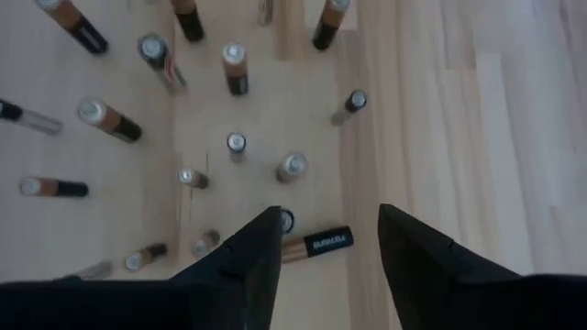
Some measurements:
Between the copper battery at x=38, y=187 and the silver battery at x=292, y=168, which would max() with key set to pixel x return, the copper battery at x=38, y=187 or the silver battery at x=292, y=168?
The silver battery.
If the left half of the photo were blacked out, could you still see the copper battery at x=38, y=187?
No.
